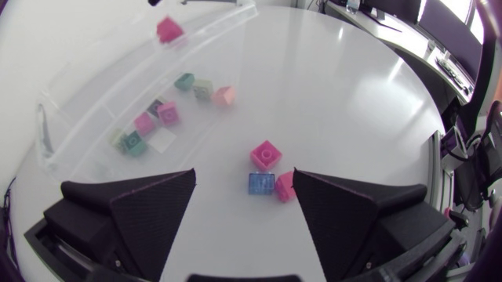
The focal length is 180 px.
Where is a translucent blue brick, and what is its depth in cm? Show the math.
Pixel: (262, 180)
Edges: (249, 183), (274, 183)
Span in the image = 274 - 249 = 25 px
Actual span ≈ 3.1 cm
Distance = focal length × actual span / span in the image = 180 × 3.1 / 25 = 22.3 cm
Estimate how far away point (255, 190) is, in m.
0.211
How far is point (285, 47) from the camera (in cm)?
44.3
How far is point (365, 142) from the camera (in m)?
0.266
